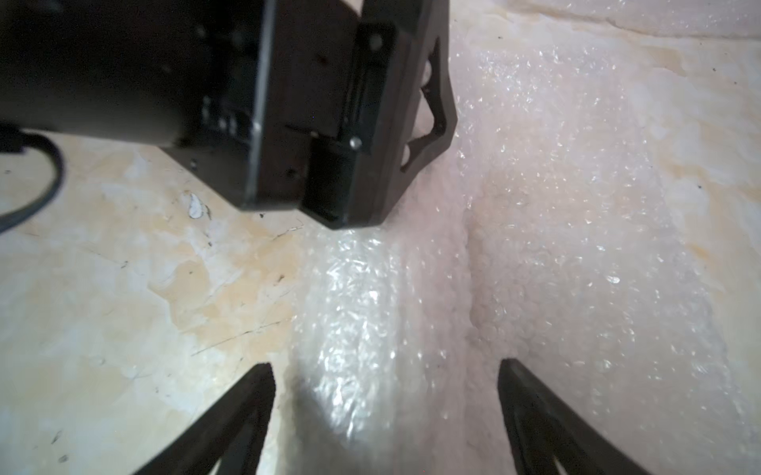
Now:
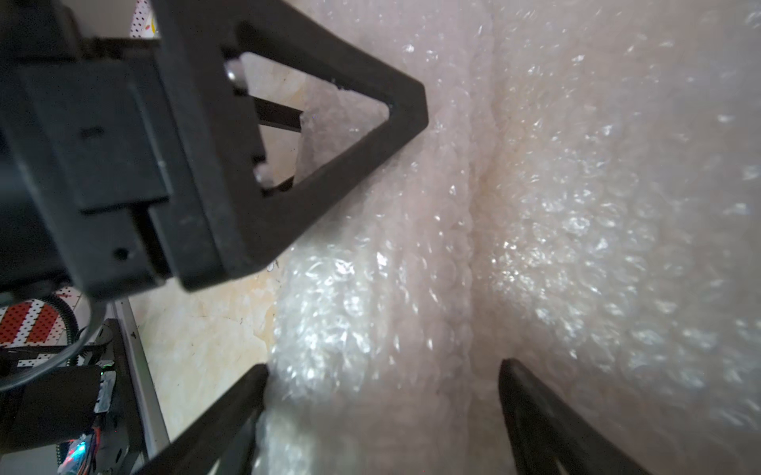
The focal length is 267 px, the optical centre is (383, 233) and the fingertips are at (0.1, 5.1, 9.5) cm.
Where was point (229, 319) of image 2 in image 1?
[97, 254]
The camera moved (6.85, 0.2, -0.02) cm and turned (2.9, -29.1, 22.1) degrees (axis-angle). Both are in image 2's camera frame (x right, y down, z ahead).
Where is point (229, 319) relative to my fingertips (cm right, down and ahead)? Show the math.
In image 1: (97, 254)
Lens distortion: small
Corrected for the turn = (97, 254) rotated by (-2.9, 29.1, -22.1) degrees = (314, 316)
Disparity in x = 314 - 229 = 85 px
Pixels from centre = 314 - 383 = -69 px
Depth = (focal length * move right - pixels from centre * move ahead) / disparity = (267 * 6.85 - (-69) * (-0.02)) / 85 = (1828.95 - 1.38) / 85 = 1827.57 / 85 = 21.5 cm
Right of the camera ≈ -12.5 cm
Down from the camera ≈ 6.5 cm
Offset = (right, down, depth) - fingertips = (-12.5, 6.5, 21.5) - (0.1, 5.1, 9.5) = (-12.6, 1.4, 12.0) cm
Would the fingertips close on that exact spot? no
